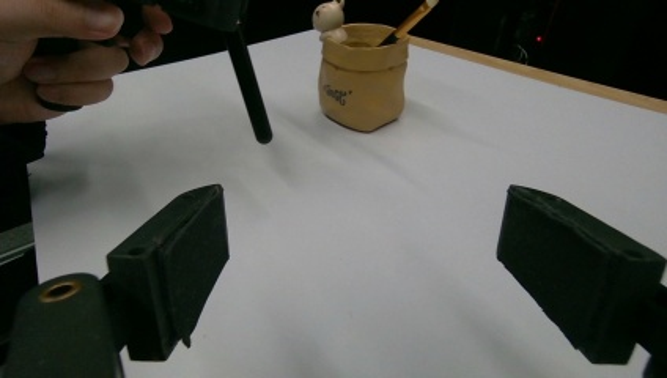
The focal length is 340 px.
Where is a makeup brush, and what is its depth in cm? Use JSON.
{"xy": [392, 40], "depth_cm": 27.1}
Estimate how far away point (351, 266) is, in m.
0.197
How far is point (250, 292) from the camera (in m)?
0.187
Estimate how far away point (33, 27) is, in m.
0.175
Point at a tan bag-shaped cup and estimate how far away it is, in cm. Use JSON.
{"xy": [362, 70], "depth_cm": 28.0}
